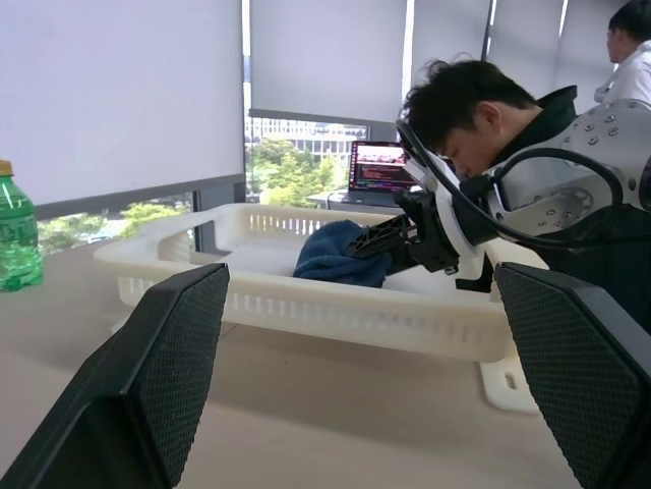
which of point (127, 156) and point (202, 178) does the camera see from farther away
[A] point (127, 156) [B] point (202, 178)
B
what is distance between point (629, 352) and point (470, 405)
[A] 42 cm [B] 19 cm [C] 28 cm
C
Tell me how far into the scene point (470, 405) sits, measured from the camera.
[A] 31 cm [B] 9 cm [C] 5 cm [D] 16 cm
A
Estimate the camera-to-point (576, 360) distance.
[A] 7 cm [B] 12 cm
A
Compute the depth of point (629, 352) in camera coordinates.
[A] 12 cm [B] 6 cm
B
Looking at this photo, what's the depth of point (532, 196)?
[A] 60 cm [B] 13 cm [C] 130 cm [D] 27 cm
D
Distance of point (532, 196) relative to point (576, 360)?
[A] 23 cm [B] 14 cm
A
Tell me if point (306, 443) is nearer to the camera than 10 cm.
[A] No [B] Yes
A
